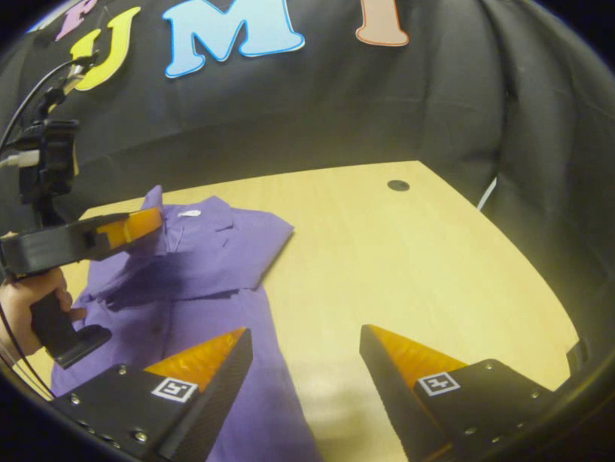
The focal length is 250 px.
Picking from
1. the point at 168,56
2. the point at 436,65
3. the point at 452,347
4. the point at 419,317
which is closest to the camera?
the point at 452,347

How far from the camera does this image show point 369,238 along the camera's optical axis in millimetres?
412

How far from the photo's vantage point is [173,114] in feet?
1.583

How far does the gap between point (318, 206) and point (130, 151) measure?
0.569 metres

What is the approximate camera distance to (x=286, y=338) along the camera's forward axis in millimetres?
272

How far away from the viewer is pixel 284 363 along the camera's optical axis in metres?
0.237

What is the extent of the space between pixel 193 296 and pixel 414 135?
0.682m

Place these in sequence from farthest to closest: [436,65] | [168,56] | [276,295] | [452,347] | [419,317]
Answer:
[436,65] > [168,56] > [276,295] > [419,317] > [452,347]

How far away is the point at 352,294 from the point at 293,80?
0.522 m

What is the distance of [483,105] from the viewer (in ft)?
1.520

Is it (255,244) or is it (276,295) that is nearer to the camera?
(276,295)

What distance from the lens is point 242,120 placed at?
520mm

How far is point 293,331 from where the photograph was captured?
0.279m

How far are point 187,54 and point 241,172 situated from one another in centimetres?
40.2

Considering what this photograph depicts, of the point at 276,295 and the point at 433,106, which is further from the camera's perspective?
the point at 433,106

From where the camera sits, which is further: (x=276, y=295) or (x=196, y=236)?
(x=196, y=236)

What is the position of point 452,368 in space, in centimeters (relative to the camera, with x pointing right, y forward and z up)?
(6.8, 8.1, -7.4)

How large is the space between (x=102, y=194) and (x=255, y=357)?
2.607 feet

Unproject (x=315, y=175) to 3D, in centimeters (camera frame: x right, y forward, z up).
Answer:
(2.2, 62.2, 16.4)

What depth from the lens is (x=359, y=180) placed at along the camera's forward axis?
0.589 metres

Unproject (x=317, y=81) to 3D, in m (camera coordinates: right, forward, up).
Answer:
(0.025, 0.467, 0.395)

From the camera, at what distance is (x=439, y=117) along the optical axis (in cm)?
53.4

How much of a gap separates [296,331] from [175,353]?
6.52 inches
